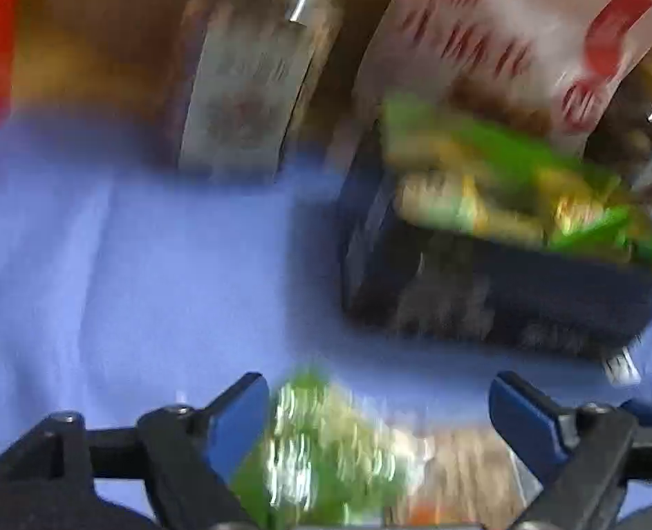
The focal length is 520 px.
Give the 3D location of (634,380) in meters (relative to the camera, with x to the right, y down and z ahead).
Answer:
(0.212, 0.081, 0.306)

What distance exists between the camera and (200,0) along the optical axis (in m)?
0.25

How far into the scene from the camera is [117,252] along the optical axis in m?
0.25

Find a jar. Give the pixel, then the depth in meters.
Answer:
[256, 78], 0.281 meters

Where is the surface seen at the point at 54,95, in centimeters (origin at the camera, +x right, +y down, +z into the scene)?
(-20.6, -12.4, 33.2)

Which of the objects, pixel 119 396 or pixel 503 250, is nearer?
pixel 119 396

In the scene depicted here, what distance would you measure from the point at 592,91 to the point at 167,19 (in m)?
0.32

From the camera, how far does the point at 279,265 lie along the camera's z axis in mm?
292

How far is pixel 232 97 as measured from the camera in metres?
0.29

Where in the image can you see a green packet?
(319, 465)

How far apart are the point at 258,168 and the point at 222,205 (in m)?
0.04

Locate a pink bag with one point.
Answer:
[512,16]

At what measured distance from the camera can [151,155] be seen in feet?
1.06

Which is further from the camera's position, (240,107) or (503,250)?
(240,107)

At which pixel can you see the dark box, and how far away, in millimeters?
(505,293), 255 millimeters

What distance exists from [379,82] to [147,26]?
174 millimetres

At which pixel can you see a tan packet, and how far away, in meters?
(464, 472), 0.216 meters

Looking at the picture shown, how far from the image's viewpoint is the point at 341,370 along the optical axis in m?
0.25

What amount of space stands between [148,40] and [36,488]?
0.34 m

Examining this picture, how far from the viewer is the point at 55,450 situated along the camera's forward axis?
0.273 feet

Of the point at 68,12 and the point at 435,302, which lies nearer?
the point at 435,302

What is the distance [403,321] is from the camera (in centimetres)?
26.8

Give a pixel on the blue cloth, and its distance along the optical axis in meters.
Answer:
(63,272), 0.231 meters
